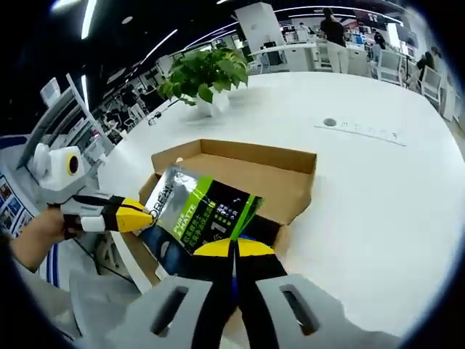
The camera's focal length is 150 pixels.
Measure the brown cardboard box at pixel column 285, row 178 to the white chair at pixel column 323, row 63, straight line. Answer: 113.6 inches.
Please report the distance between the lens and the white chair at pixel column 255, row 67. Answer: 139.4 inches.
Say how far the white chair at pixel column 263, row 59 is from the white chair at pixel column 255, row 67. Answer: 16.3 inches.
